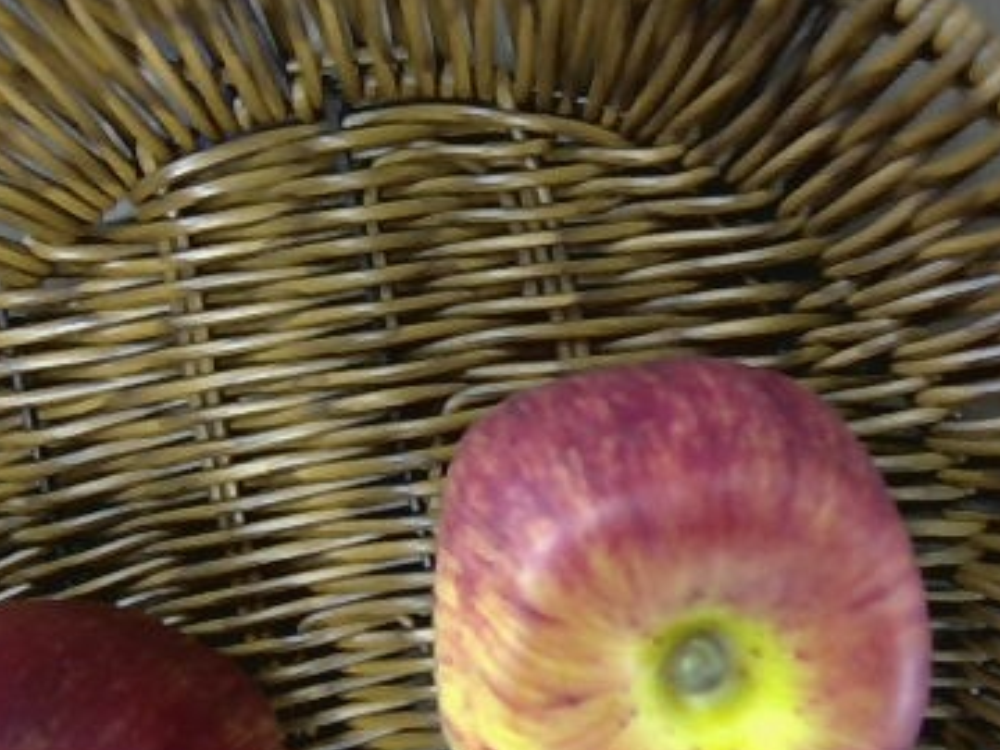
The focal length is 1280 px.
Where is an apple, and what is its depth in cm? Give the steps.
Location: (681, 634)
Edges: (434, 616), (926, 616)
Apparent size = 926 - 434 = 492 px
True size ~ 6.1 cm
Distance = focal length * true size / apparent size = 1280 * 6.1 / 492 = 15.9 cm
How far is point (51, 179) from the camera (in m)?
0.207
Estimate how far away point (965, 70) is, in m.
0.181
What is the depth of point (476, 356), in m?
0.212
